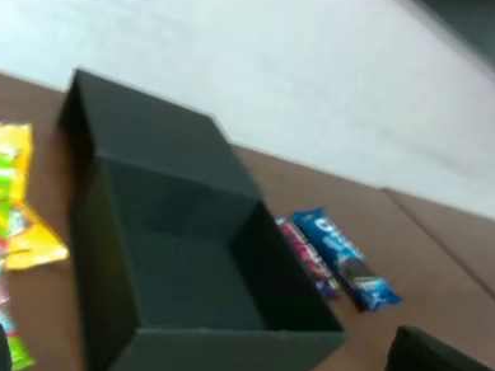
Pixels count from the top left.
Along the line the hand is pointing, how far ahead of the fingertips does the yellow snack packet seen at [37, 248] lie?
0.206 metres
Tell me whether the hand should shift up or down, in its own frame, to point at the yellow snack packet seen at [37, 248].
Down
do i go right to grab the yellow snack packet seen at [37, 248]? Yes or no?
No
